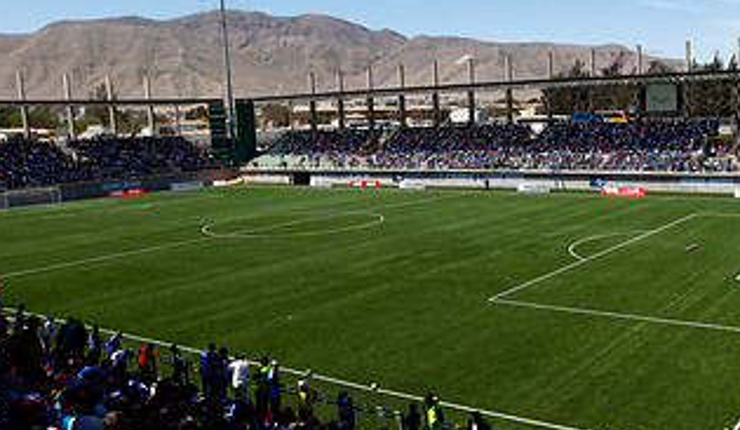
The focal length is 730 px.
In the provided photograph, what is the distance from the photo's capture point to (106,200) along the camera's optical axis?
5638 cm

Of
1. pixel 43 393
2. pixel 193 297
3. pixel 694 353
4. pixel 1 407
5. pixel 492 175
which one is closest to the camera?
pixel 1 407

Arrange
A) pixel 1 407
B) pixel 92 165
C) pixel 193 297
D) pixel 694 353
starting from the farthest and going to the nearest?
1. pixel 92 165
2. pixel 193 297
3. pixel 694 353
4. pixel 1 407

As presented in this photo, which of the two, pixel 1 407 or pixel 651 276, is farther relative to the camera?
pixel 651 276

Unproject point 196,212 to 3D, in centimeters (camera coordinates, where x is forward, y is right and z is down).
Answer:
(4682, -1047, -17)

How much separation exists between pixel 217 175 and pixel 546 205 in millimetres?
35147

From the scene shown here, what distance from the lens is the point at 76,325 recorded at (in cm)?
1572

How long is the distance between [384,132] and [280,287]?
47705 millimetres

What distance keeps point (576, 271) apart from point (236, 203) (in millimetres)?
30868

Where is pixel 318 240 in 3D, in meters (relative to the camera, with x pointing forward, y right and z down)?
(34.46, -2.25, 1.18)

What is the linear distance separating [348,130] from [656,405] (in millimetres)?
61101

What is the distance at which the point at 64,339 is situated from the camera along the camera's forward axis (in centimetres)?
1551

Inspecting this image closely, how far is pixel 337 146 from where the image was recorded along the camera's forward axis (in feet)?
230

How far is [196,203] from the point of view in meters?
52.1

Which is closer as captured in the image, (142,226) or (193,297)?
(193,297)

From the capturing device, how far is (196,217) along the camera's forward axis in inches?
1753

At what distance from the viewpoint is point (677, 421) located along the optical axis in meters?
13.0

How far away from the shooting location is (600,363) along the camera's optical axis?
1620cm

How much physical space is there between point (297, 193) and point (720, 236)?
32616 mm

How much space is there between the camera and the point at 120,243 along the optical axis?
36.1 metres

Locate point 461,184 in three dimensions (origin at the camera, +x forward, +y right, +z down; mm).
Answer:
(55449, 7128, -2338)

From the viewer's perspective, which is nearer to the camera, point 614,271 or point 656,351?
point 656,351

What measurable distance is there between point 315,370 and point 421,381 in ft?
8.54
